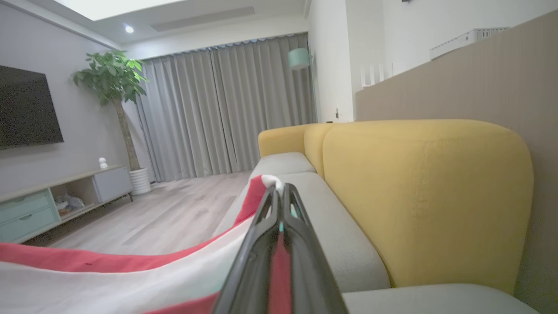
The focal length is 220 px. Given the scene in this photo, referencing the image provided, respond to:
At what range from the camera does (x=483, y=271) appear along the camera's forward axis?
49.2 centimetres

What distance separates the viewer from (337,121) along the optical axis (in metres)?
2.242

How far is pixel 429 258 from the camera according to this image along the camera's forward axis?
0.502 meters

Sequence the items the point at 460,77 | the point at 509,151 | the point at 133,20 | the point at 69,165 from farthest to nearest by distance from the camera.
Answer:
the point at 133,20 → the point at 69,165 → the point at 460,77 → the point at 509,151

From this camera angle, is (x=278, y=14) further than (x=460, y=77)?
Yes

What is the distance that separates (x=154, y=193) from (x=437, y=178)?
11.010 ft

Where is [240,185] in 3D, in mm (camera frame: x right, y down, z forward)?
(-522, 134, 2875)

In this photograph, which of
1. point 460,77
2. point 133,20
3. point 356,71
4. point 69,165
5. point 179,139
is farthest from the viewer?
point 179,139

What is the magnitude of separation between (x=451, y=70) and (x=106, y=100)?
3647 mm

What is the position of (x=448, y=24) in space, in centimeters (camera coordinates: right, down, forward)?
(82.9, -73.9, 100.7)

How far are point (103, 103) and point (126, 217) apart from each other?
170.9 cm

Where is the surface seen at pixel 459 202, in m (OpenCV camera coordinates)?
(0.396, 0.060, 0.463)

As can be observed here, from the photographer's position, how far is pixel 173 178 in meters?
3.808

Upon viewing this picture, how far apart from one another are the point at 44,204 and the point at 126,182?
37.51 inches

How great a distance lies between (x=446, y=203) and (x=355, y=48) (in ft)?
5.064

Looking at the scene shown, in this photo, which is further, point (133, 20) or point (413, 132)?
point (133, 20)

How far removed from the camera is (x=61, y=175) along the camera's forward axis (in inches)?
87.63

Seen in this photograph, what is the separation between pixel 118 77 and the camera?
8.910 ft

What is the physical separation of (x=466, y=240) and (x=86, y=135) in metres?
3.561

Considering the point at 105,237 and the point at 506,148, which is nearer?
the point at 506,148

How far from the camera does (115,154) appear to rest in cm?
300.1

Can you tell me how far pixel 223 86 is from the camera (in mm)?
3496

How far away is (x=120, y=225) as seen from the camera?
2026 mm
